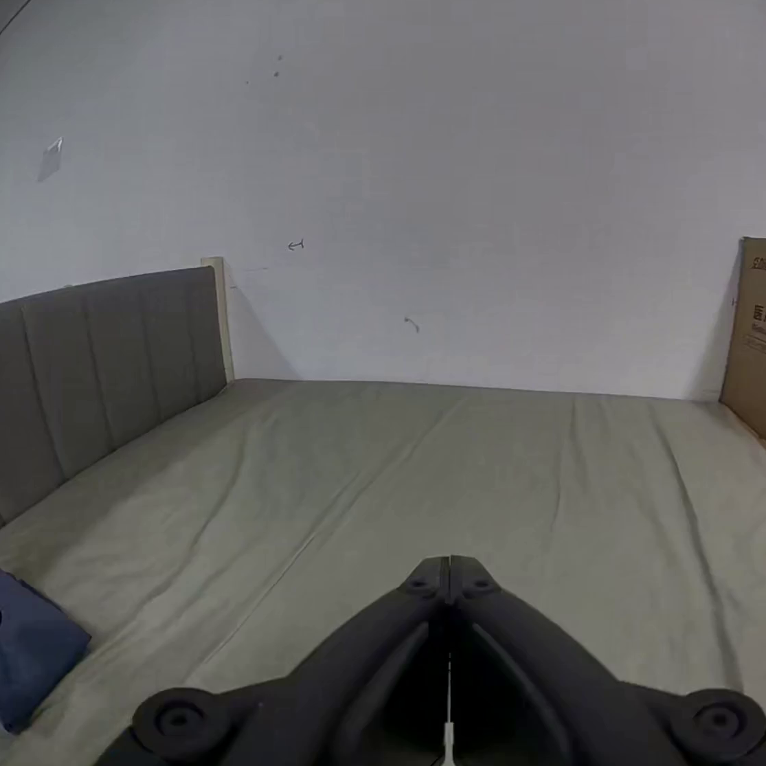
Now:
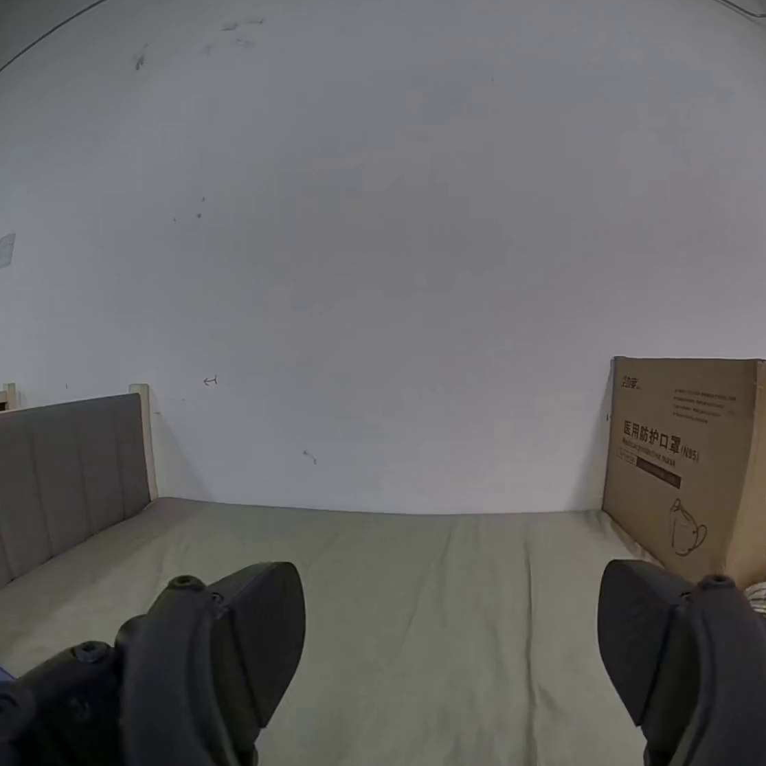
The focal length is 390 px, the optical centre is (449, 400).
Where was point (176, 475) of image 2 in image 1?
[257, 354]
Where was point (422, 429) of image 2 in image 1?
[540, 294]
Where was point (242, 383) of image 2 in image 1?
[333, 244]
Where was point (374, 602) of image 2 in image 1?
[509, 479]
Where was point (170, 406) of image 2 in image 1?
[248, 278]
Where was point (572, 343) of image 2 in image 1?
[702, 214]
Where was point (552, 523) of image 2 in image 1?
[674, 409]
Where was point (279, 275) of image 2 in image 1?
[375, 126]
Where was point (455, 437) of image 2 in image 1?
[577, 306]
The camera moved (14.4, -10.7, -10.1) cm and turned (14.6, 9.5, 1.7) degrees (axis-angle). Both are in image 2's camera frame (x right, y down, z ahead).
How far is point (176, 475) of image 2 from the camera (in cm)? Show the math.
In image 1: (257, 354)
Lens distortion: too large to triangulate
Estimated depth ≈ 108.0 cm
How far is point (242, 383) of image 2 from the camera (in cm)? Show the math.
In image 1: (333, 244)
Lens distortion: too large to triangulate
Estimated depth ≈ 107.6 cm
